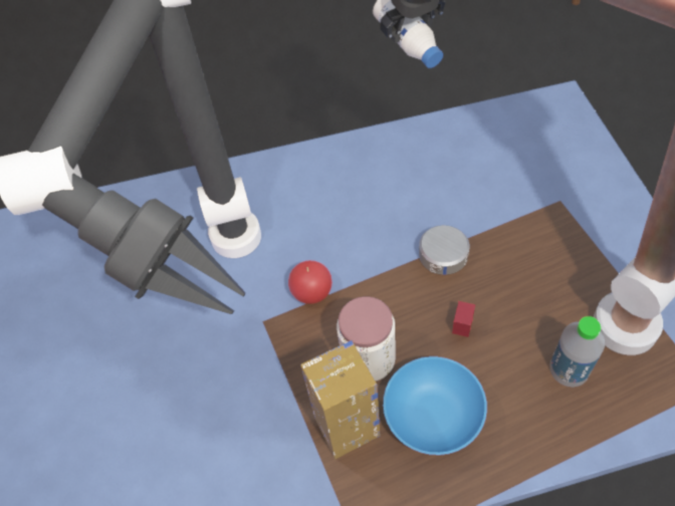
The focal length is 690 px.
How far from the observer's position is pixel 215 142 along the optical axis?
1029mm

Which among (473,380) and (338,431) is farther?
(473,380)

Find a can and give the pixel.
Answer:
(443,249)

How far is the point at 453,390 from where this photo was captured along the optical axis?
3.419 feet

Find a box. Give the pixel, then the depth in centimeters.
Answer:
(343, 398), 85.9 centimeters

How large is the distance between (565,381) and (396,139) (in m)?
0.576

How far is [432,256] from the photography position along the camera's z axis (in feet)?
3.779

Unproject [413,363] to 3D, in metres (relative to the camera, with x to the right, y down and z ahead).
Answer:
(0.114, 0.167, 1.037)

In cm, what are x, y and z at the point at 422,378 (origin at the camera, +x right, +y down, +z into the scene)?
(13.0, 19.2, 105.0)

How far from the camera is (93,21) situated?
8.672 feet

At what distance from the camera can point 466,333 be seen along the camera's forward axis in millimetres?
1093

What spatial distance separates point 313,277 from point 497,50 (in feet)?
5.288

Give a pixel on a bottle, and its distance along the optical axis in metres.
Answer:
(578, 351), 0.961 metres

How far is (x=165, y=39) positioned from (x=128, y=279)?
30.7 centimetres

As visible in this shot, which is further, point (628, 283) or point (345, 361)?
point (628, 283)

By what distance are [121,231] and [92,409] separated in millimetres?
419

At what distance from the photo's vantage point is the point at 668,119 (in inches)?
85.28

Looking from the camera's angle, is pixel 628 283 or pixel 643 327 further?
pixel 643 327

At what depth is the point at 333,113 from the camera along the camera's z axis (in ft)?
7.487

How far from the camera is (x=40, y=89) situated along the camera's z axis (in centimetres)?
244.4
